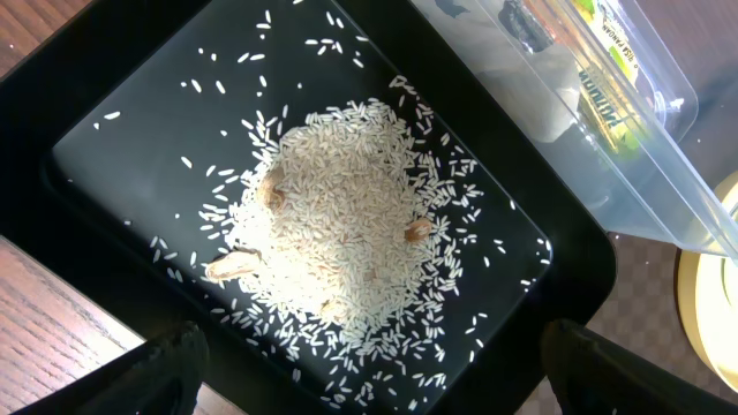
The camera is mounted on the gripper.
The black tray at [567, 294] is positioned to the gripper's right.
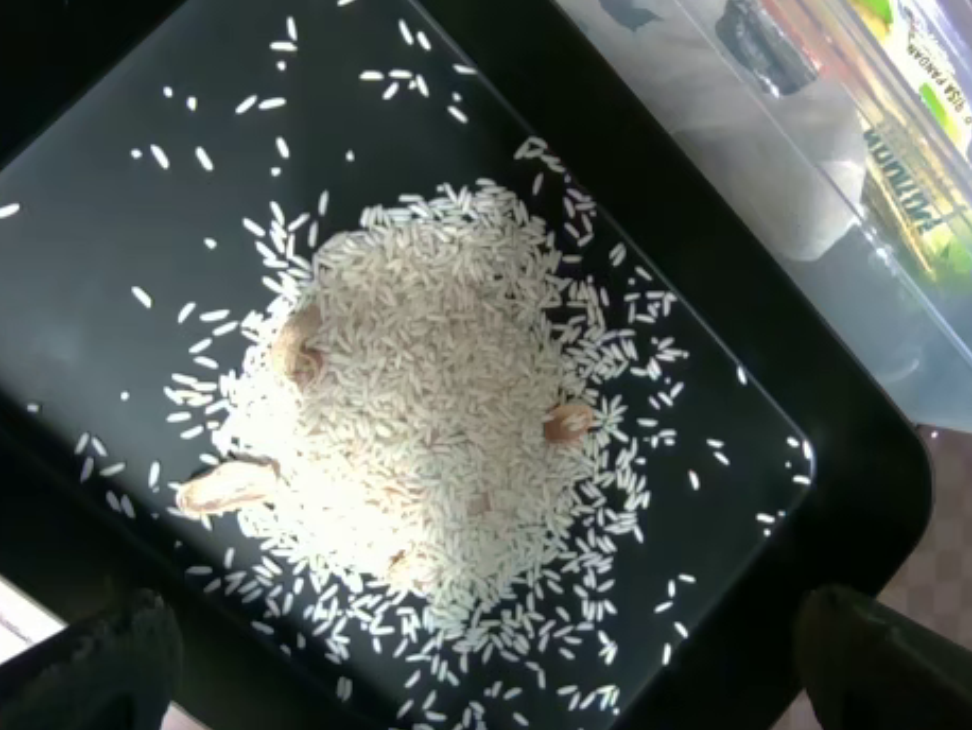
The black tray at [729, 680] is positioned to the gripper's right.
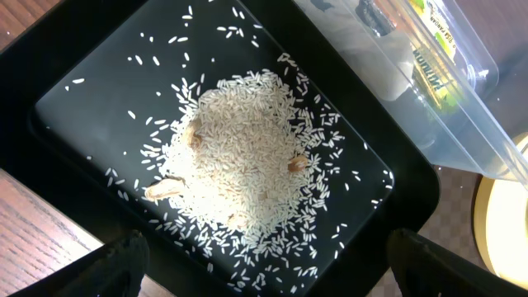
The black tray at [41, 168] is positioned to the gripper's left.
